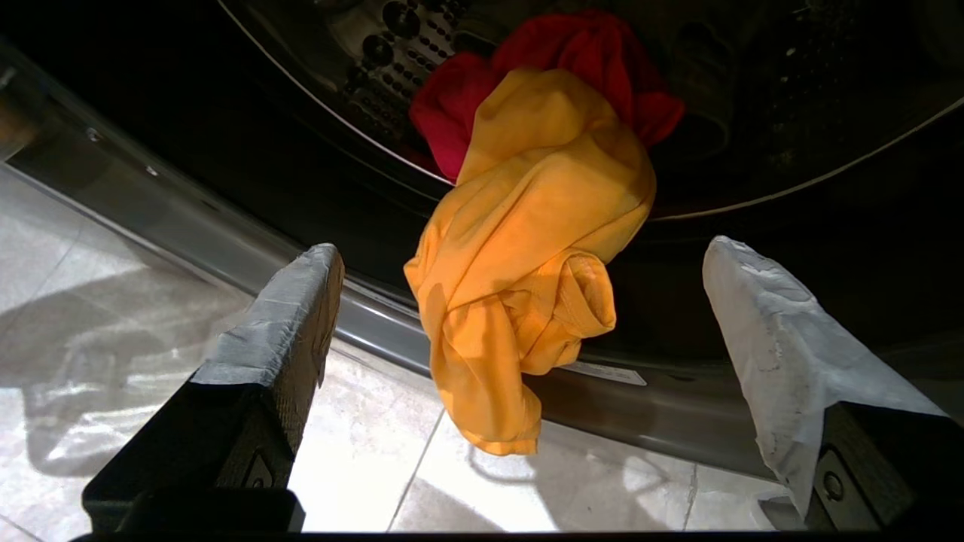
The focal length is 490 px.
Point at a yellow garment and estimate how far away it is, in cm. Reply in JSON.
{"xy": [544, 209], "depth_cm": 25.6}
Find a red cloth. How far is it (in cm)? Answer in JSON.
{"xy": [467, 77], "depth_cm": 34.8}
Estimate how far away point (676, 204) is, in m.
0.304
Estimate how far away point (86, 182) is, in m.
0.314
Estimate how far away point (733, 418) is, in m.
0.273
